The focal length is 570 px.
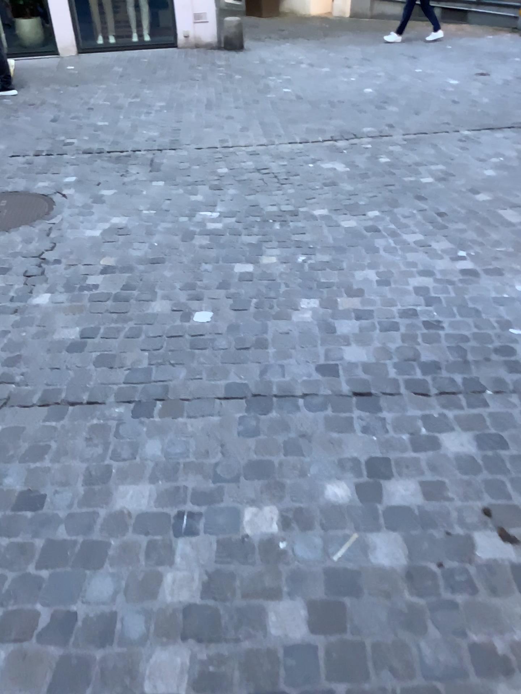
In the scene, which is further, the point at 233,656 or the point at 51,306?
the point at 51,306

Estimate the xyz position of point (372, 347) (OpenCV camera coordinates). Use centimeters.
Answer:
(45, 3, 232)

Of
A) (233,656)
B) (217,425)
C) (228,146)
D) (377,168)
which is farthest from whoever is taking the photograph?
(228,146)

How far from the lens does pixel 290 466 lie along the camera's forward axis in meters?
1.77

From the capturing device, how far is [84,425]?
6.45ft

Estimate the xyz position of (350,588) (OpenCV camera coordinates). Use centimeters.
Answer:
(22, 61, 140)

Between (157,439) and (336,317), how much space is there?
101cm

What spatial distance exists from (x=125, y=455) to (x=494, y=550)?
1.11 meters

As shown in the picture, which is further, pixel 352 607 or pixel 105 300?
pixel 105 300

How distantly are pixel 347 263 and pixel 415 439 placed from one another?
1.34 metres

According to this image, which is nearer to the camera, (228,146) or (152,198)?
(152,198)

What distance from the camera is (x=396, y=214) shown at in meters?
3.54

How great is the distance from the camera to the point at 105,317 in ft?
8.50

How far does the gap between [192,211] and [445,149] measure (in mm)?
2340

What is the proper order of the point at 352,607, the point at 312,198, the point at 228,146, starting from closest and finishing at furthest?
the point at 352,607, the point at 312,198, the point at 228,146

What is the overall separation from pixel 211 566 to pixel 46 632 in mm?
408

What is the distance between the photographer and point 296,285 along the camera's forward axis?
9.18 feet

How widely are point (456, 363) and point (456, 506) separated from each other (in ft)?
2.40

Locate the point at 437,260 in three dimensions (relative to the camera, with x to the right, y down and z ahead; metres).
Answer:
(0.92, -0.41, 2.97)

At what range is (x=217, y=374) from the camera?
7.21 ft

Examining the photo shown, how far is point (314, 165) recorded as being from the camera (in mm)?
4449

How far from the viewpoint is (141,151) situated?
492cm

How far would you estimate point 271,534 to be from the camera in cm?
155
